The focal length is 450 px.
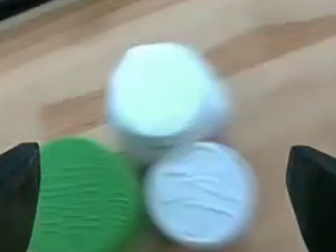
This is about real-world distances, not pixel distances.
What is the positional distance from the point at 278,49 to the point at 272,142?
55 millimetres

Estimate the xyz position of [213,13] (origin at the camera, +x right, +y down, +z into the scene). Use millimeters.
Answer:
(27, -68, 269)

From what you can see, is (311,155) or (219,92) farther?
(219,92)

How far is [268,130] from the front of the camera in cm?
24.5

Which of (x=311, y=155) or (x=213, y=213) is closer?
(x=311, y=155)

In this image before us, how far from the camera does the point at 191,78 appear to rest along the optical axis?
0.171 meters

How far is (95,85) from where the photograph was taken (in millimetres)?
264

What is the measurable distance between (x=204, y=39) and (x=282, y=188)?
9.5 centimetres

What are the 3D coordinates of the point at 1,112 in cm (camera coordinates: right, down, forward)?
(-10.0, -0.8, 26.6)

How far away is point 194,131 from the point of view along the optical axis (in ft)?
0.588

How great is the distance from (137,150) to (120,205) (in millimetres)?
32

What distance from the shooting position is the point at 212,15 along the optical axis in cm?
26.9

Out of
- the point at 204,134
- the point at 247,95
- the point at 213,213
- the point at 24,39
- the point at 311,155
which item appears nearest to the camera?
the point at 311,155

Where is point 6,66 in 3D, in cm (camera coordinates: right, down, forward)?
(-10.2, -3.8, 27.4)

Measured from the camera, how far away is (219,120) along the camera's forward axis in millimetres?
197

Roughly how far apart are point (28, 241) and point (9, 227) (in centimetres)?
1.4

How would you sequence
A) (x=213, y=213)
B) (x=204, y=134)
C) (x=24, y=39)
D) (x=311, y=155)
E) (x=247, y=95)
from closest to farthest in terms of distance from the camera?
(x=311, y=155) < (x=213, y=213) < (x=204, y=134) < (x=247, y=95) < (x=24, y=39)

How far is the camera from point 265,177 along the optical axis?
9.32 inches

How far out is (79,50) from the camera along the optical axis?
0.272m

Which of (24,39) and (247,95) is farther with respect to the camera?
(24,39)

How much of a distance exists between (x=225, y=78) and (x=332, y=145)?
6.6cm

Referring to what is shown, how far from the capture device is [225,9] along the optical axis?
26.9 centimetres

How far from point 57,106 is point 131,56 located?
0.332 ft
